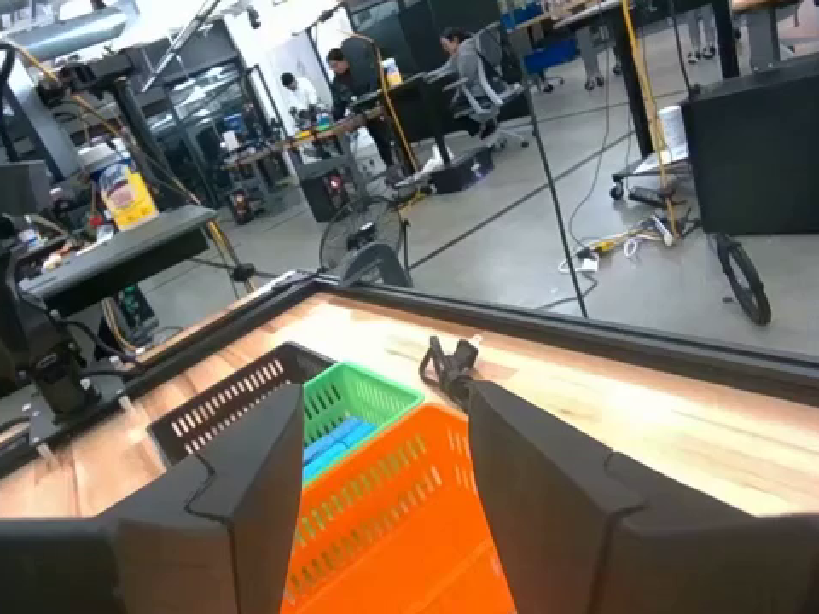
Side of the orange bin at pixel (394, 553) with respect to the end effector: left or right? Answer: right
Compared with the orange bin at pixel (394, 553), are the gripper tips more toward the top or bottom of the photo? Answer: top
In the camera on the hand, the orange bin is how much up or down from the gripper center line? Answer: down: 18.6 centimeters
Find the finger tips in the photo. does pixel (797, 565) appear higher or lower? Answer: lower
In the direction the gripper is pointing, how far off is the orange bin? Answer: 15.1 centimeters
